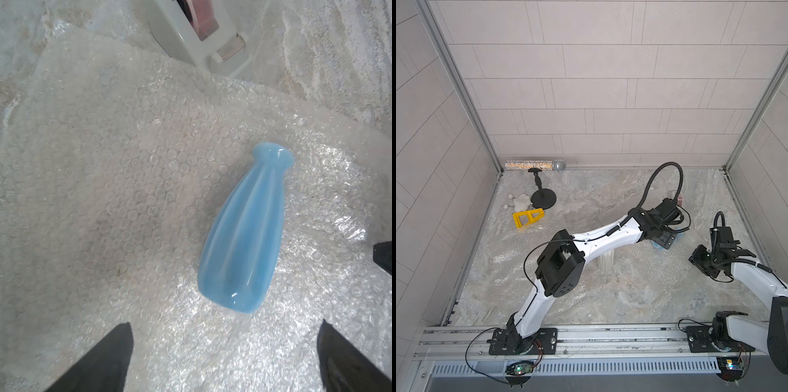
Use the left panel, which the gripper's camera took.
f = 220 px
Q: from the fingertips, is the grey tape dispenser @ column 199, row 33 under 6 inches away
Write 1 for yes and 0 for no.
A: 0
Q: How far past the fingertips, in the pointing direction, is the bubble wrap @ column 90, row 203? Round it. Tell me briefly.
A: Still 5 inches.
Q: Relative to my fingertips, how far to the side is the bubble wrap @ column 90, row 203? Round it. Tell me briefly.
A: 5 inches to the left or so.
